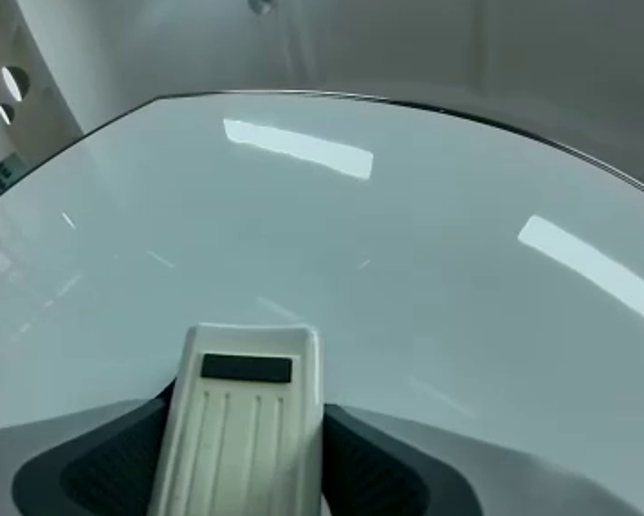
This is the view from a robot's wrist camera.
How far does the eraser at pixel (235, 444) sit from the spot at (224, 444) in m? Answer none if you can't see it.
about 0.003m
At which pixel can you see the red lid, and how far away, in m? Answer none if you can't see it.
none
